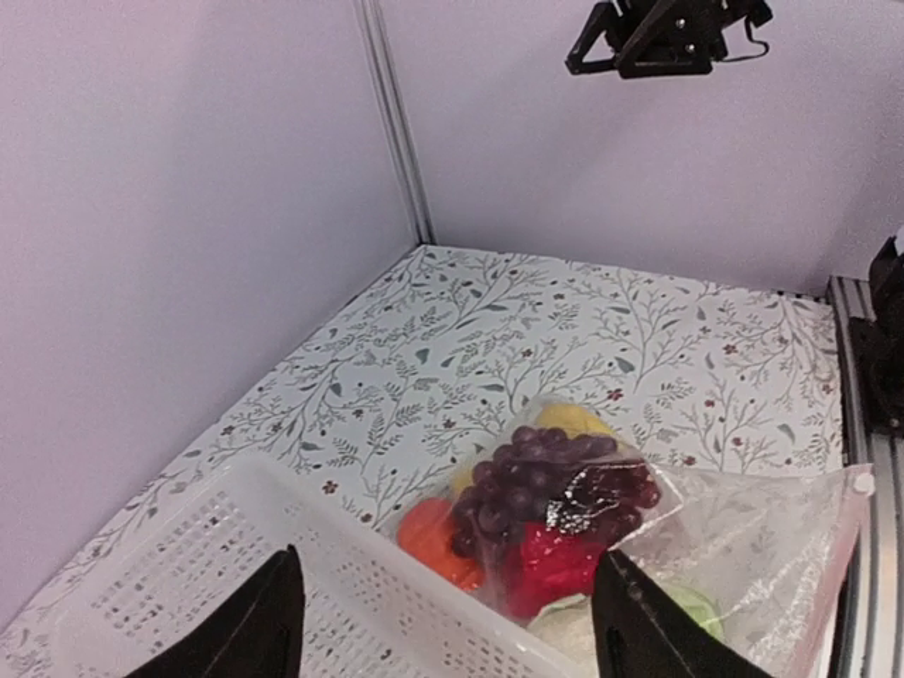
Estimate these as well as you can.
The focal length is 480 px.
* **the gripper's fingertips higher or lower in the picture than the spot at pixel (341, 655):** higher
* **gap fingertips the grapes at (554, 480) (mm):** 238
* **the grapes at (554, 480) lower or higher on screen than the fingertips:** higher
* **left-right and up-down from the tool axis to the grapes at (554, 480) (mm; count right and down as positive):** [72, 140]
